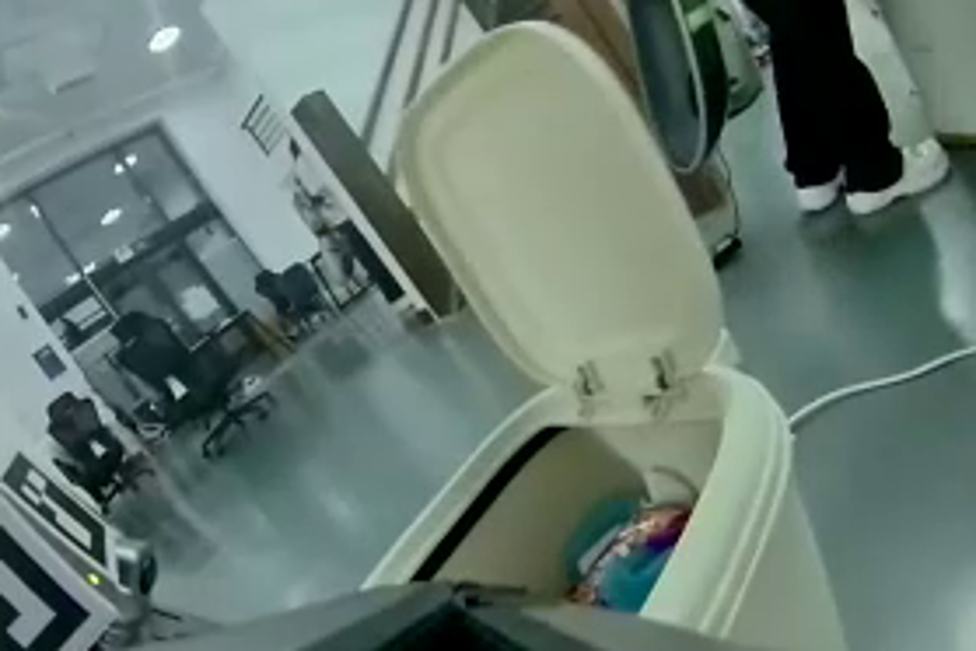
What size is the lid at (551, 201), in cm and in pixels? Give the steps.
Real size ≈ 24.1 cm
Endpoints: (463, 60), (665, 383)
Apparent size = √((665 - 463)² + (383 - 60)²) = 381 px
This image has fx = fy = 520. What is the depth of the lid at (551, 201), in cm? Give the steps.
Distance from the camera = focal length × real size / apparent size = 520 × 24.1 / 381 = 32.9 cm
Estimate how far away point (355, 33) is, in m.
2.88
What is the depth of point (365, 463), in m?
1.80
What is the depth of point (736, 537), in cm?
21.3
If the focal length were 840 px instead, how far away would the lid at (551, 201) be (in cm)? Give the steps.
Distance from the camera = focal length × real size / apparent size = 840 × 24.1 / 381 = 53.1 cm
